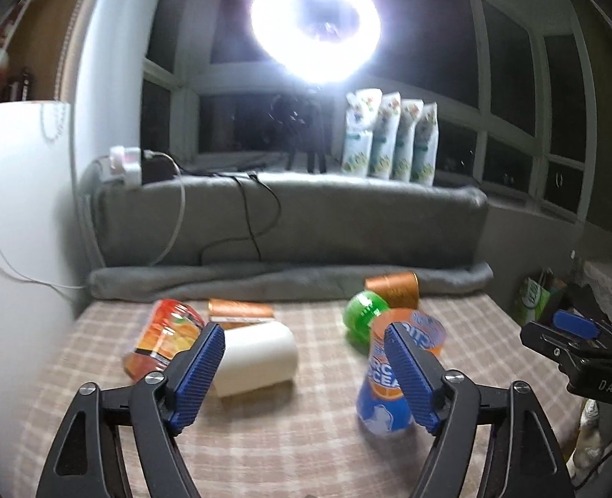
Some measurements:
Looking through the camera, the blue cup at (386, 380) is about 0.166 metres away.
Looking through the camera, the copper cup at (239, 312) is about 0.297 metres away.
Looking through the camera, the grey blanket at (293, 227) is about 0.421 metres away.
Looking through the camera, the green cup at (363, 313) is about 0.315 metres away.
Looking through the camera, the white cup at (257, 356) is about 0.232 metres away.
Looking through the camera, the checked cloth at (268, 450) is about 0.184 metres away.
